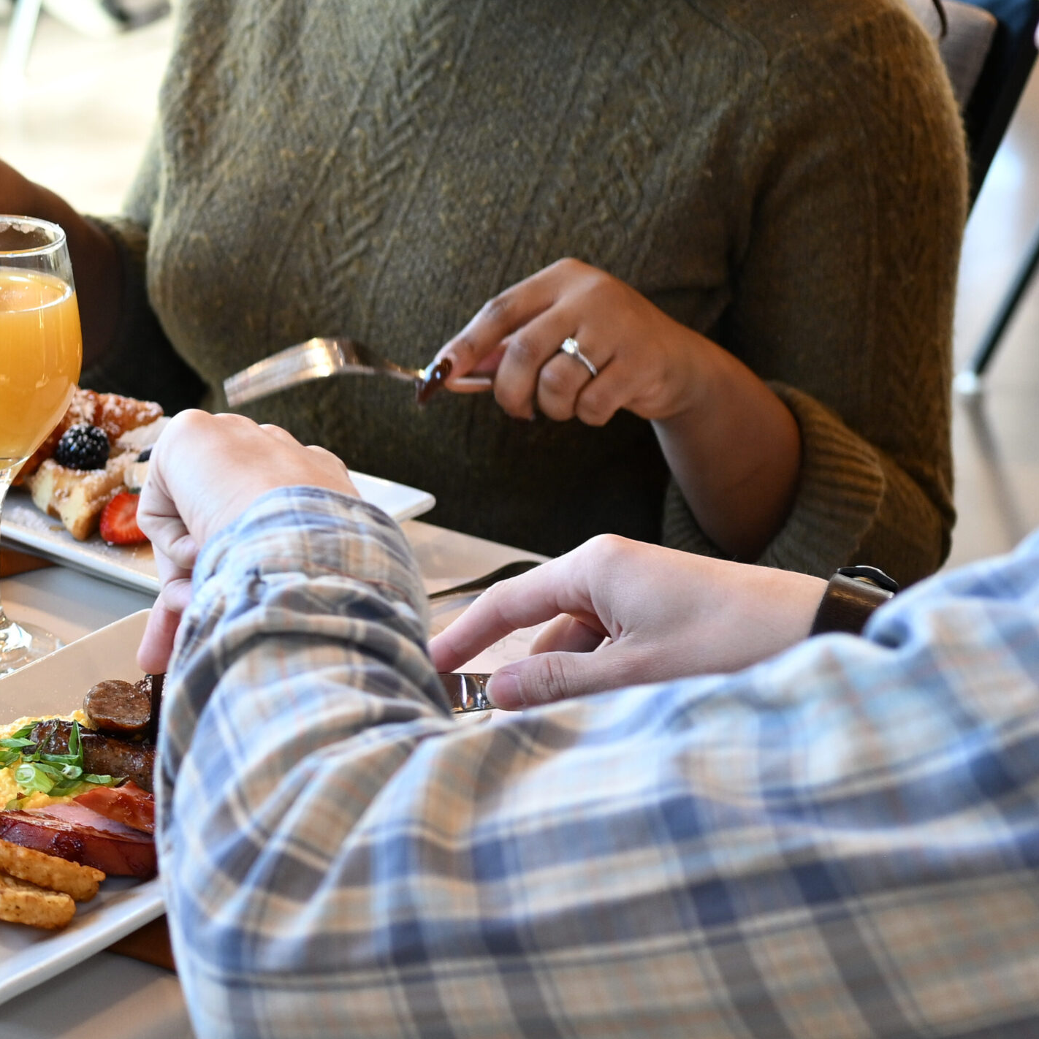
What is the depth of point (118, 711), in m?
1.051
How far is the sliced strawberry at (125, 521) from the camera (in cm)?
132.9
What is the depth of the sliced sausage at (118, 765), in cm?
103.9
